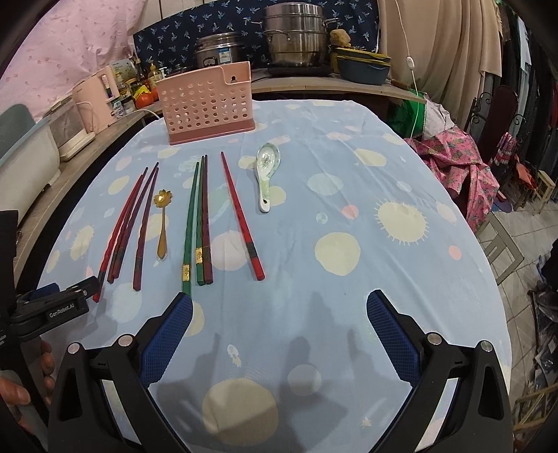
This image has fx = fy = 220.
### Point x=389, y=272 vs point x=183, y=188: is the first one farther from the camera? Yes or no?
no

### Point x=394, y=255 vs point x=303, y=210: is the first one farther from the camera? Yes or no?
no

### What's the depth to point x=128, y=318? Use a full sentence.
The distance from the camera to point x=128, y=318 is 16.2 cm.

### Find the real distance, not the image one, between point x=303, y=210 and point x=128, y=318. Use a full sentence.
The distance of point x=303, y=210 from point x=128, y=318 is about 22.1 cm.

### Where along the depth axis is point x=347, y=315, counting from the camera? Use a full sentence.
The distance from the camera to point x=347, y=315 is 16.1 cm.

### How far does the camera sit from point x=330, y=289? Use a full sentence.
The z-distance from the camera to point x=330, y=289 is 17.8 cm.

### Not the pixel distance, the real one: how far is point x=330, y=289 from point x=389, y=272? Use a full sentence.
Measured in 3D, the distance from point x=330, y=289 to point x=389, y=272 is 6.1 cm.

